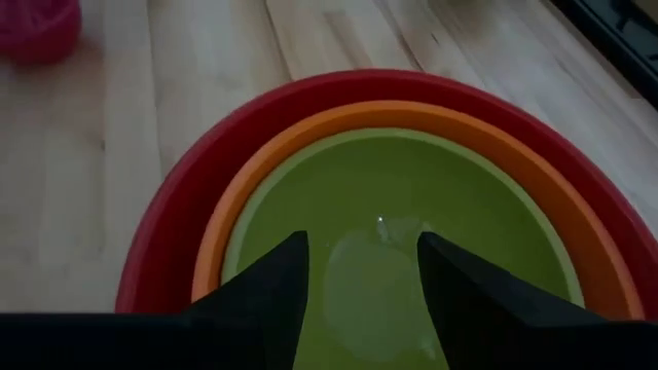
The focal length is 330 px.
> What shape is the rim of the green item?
Its rim is round.
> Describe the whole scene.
A green bowl sits inside an orange one, which sits inside a red one, on a light wooden surface. The dark fingers of a gripper reach in from the bottom of the view. Part of a pink object shows at the top left, and part of a black object is at the top right.
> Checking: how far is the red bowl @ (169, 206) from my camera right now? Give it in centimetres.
17 cm
